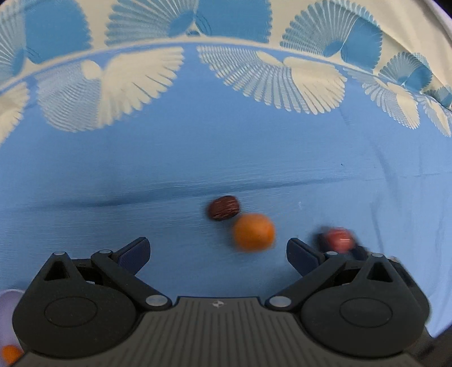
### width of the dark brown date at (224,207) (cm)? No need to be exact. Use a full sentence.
In reality, the dark brown date at (224,207) is 2 cm wide.

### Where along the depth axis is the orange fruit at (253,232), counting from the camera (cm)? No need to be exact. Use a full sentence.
From the lens, the orange fruit at (253,232) is about 18 cm away.

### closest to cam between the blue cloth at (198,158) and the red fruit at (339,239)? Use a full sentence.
The nearer to the camera, of the blue cloth at (198,158) and the red fruit at (339,239), is the red fruit.

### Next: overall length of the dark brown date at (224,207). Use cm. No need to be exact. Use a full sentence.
The estimate for the length of the dark brown date at (224,207) is 3 cm.

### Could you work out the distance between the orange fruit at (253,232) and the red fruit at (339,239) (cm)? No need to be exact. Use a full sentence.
A straight line from the orange fruit at (253,232) to the red fruit at (339,239) would be 9 cm long.

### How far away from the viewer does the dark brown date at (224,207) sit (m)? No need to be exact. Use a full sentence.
The dark brown date at (224,207) has a depth from the camera of 0.20 m.

